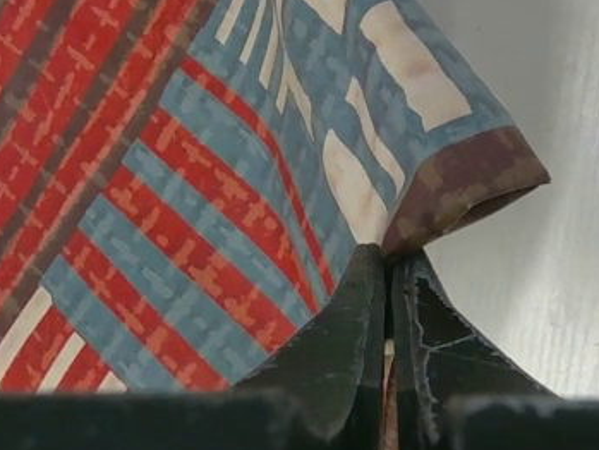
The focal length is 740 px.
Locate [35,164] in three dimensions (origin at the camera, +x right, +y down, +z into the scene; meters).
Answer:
(-0.087, -0.021, 0.261)

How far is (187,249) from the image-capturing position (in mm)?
248

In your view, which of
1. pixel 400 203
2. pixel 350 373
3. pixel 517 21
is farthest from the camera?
pixel 517 21

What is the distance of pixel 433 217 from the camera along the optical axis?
13.2 centimetres

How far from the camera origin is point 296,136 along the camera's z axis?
19.2 cm

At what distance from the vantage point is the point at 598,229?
21.9 centimetres

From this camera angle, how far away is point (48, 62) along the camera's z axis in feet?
0.817

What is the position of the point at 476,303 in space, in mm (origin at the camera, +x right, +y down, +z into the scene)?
(58, 25, 239)

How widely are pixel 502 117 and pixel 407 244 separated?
0.030 metres

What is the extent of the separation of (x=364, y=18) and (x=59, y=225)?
0.152 meters

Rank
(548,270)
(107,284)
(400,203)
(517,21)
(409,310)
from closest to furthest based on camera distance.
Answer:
1. (409,310)
2. (400,203)
3. (517,21)
4. (548,270)
5. (107,284)

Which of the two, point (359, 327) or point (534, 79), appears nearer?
point (359, 327)

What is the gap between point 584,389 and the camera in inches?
9.39

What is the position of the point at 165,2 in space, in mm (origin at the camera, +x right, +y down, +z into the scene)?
(-40, -68, 231)

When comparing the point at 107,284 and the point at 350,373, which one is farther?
the point at 107,284

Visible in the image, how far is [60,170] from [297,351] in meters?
0.186

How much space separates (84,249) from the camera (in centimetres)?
26.2

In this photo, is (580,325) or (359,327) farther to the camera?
(580,325)

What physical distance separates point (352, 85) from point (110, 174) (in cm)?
12.3

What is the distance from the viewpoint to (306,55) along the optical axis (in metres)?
0.168

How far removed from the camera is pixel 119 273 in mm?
260

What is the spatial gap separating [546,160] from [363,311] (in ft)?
0.438

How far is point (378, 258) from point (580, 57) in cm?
11.2
